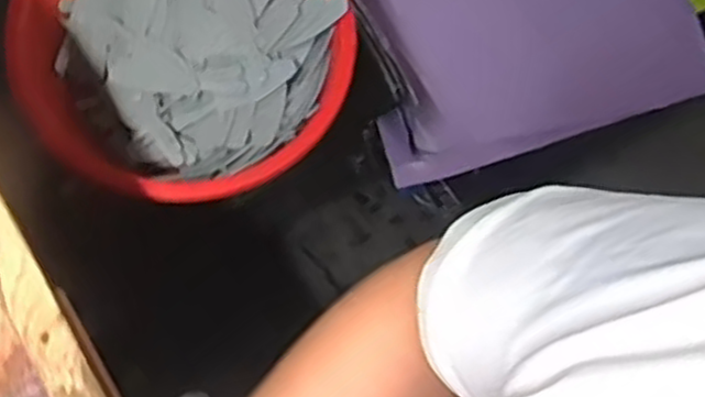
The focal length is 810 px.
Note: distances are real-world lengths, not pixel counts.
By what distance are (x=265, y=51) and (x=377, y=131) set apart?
12.17 inches

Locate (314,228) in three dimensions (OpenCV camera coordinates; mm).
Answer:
(-69, 51, 1429)

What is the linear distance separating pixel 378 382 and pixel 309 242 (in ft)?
3.310

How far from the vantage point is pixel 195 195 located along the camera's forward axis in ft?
2.850

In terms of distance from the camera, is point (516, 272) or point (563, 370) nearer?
point (563, 370)

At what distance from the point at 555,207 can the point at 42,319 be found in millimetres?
332

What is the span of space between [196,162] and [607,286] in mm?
724

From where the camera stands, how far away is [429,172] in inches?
49.54

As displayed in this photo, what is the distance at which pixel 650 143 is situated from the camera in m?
1.663

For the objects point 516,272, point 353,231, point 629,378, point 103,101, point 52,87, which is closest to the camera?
point 629,378

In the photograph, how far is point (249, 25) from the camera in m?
0.974

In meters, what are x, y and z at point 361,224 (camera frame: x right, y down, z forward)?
(0.013, 0.046, 1.469)

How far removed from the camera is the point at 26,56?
879 mm

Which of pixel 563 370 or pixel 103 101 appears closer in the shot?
pixel 563 370

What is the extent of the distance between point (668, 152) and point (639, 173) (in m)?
0.068

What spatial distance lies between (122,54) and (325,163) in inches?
20.73

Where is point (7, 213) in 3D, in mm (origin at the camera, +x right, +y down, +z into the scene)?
(-236, 11, 531)

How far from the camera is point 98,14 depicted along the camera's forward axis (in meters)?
0.986

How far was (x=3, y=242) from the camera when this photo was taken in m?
0.531

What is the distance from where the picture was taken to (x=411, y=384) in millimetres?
415

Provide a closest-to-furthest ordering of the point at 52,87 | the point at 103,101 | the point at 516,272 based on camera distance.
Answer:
the point at 516,272 → the point at 52,87 → the point at 103,101

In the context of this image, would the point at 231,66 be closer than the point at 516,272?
No

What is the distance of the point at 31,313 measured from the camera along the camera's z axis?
51.4cm
